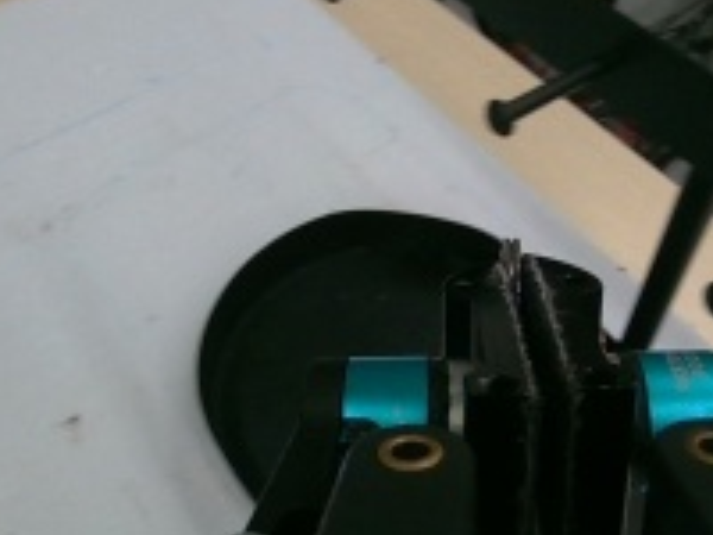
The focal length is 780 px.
[INFO] estimated 3D distance, the black rack at column 675, row 101 to the spot at column 16, row 287: 12.5 inches
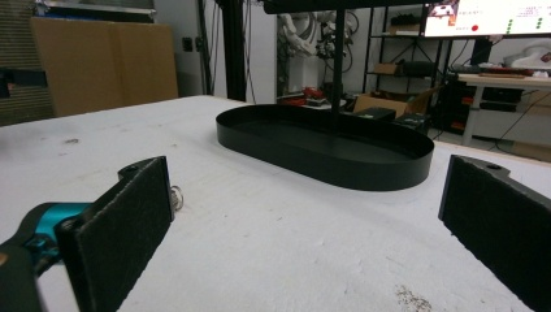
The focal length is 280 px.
[INFO] estimated 3D distance, the spot at column 91, row 46 to the spot at column 64, row 102: 14.6 inches
